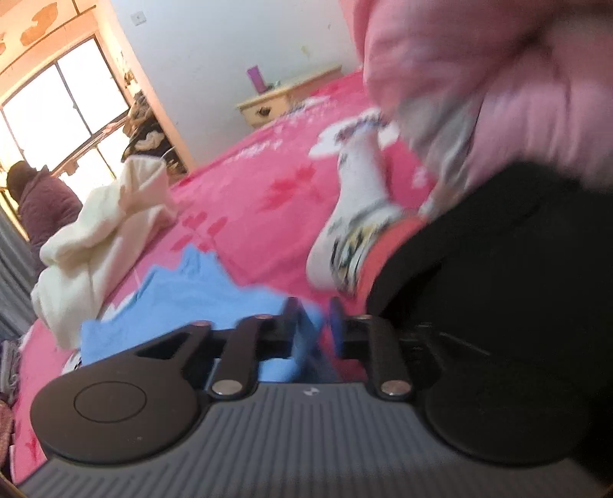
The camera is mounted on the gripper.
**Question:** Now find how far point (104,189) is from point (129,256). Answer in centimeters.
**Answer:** The segment joining point (129,256) and point (104,189) has a length of 14.7 centimeters.

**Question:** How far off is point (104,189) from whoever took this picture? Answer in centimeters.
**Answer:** The camera sees point (104,189) at a depth of 43.9 centimeters.

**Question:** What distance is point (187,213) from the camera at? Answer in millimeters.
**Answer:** Point (187,213) sits 553 millimeters from the camera.

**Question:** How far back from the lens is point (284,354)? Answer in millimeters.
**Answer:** Measured from the camera, point (284,354) is 90 millimeters away.

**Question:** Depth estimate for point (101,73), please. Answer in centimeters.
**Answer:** The range from the camera to point (101,73) is 206.8 centimeters.

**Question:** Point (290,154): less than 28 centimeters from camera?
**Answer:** No

